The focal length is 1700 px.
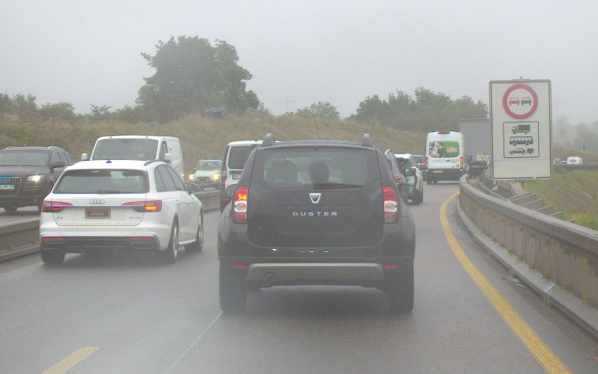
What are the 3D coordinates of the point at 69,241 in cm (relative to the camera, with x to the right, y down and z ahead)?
(-295, 70, 2209)

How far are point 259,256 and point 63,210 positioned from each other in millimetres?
7759

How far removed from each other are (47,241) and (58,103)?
178 centimetres

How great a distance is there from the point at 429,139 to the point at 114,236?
1354cm

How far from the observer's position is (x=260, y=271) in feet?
49.3

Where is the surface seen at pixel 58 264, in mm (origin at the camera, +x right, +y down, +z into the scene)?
(-3091, 993, 22068)

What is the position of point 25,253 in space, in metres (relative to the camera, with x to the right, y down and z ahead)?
(-3.50, 0.85, 21.93)

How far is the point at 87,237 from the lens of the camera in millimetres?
21995

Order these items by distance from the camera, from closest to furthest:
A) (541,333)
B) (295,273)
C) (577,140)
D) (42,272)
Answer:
(541,333), (295,273), (42,272), (577,140)

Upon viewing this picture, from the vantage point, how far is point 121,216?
871 inches

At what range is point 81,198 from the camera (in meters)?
22.1

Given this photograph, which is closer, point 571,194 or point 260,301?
point 260,301

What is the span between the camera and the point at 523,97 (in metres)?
34.2

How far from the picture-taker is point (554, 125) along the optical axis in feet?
112

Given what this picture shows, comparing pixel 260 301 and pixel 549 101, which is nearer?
pixel 260 301

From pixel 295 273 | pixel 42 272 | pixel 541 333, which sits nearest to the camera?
pixel 541 333

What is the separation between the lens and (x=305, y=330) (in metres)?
15.0

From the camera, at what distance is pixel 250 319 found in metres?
14.9

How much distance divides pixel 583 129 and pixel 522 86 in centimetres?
150

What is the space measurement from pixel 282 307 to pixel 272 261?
1.34 ft

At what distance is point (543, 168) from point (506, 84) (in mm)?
1831

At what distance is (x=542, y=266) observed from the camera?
1828 centimetres

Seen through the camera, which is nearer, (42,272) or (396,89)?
(42,272)
